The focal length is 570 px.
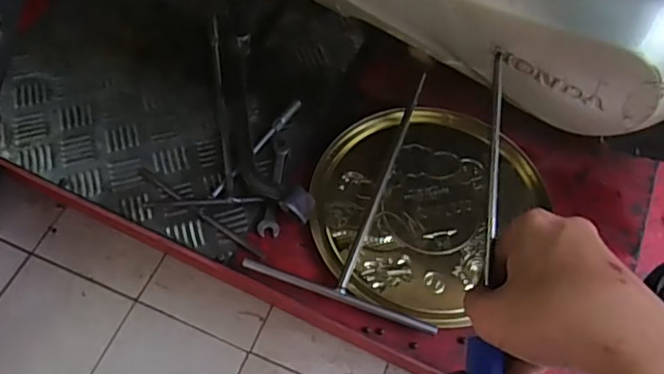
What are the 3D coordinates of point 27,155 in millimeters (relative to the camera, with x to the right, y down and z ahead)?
(-347, -36, 653)

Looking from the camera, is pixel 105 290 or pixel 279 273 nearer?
pixel 279 273

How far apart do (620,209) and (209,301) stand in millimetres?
604

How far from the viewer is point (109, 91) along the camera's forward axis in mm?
708

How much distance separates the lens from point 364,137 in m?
0.67

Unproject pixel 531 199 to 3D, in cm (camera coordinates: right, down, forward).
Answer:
(22.2, 1.4, 63.5)

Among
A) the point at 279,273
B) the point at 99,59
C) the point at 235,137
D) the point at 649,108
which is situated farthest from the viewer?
the point at 99,59

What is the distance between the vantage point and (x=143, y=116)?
68.6cm

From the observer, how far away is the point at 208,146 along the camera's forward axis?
26.06 inches

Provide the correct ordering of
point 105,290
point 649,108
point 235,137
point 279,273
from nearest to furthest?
point 649,108
point 279,273
point 235,137
point 105,290

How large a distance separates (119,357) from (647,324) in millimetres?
799

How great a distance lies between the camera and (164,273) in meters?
0.93

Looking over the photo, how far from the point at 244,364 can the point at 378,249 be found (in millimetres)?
376

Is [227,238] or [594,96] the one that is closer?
[594,96]

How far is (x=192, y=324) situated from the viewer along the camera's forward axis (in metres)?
0.89

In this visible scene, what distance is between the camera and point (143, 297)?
90.8cm

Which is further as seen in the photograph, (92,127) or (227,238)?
(92,127)

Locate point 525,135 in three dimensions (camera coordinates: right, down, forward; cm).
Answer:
(23.0, -6.1, 68.0)

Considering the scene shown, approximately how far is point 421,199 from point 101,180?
0.36 metres

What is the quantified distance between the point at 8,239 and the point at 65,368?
0.892 feet

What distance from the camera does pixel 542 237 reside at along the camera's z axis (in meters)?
0.28

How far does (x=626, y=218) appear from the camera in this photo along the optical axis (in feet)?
2.11

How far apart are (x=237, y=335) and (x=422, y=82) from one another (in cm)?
47.6
